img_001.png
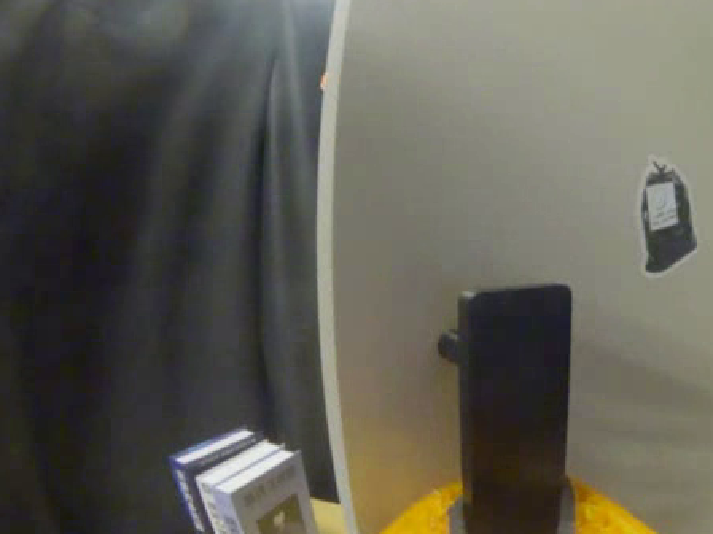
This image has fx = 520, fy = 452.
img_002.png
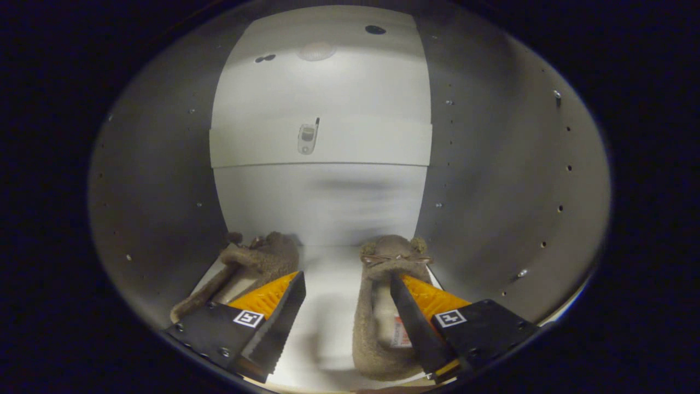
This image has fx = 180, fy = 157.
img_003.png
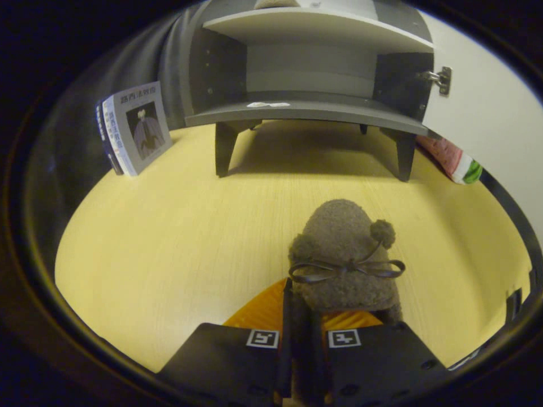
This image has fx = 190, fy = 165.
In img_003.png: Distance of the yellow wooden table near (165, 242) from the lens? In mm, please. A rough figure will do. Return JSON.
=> {"value_mm": 215}
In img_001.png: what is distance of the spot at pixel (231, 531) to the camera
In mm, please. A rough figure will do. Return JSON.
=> {"value_mm": 581}
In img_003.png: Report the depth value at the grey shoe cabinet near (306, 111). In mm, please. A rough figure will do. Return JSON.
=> {"value_mm": 202}
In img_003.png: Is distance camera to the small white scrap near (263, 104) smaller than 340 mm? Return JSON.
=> {"value": true}
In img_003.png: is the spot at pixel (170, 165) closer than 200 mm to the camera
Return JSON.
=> {"value": false}
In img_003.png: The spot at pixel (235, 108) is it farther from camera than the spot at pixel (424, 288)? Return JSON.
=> {"value": true}
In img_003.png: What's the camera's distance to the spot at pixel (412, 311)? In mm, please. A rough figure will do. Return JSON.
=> {"value_mm": 114}
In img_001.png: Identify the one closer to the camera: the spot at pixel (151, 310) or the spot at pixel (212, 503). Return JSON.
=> {"value": "spot at pixel (212, 503)"}
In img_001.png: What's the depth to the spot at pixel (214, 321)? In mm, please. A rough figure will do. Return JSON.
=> {"value_mm": 1028}
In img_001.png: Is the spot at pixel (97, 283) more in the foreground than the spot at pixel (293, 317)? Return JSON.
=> {"value": true}
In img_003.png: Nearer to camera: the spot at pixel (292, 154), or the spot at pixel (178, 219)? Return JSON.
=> {"value": "spot at pixel (178, 219)"}
